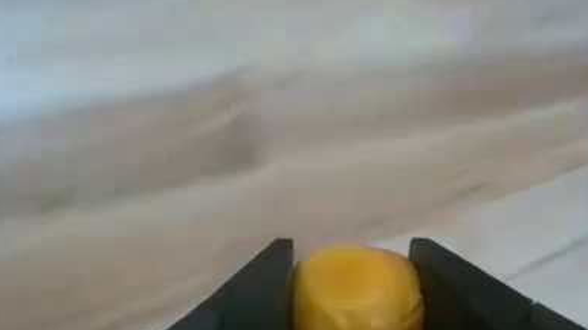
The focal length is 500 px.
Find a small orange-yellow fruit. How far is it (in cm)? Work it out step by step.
Location: (359, 309)
Edge pixels: (293, 318), (422, 318)
Span in pixels = 422 - 293 = 129 px
True span ≈ 2.4 cm
Distance = focal length × true span / span in pixels = 500 × 2.4 / 129 = 9.3 cm
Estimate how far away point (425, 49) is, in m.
0.257
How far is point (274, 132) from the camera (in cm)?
20.4
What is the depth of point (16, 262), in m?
0.150
